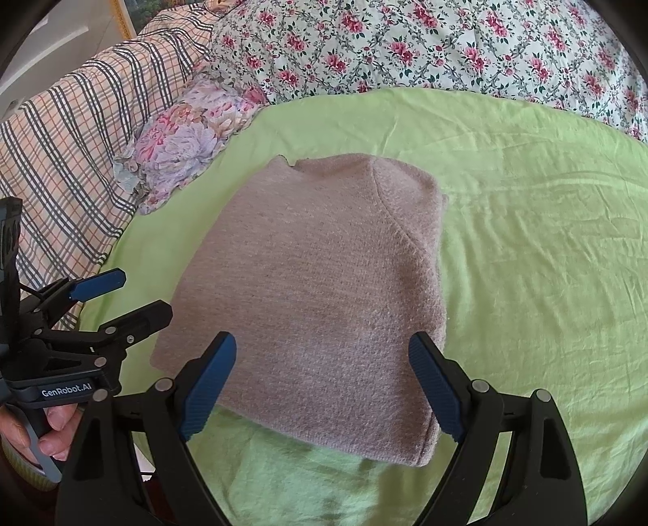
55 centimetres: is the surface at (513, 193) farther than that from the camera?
no
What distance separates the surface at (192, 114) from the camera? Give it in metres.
0.50
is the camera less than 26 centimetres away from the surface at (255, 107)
no
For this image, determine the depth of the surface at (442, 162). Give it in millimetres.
301
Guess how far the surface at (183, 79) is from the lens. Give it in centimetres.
48
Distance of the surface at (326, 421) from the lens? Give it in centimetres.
13
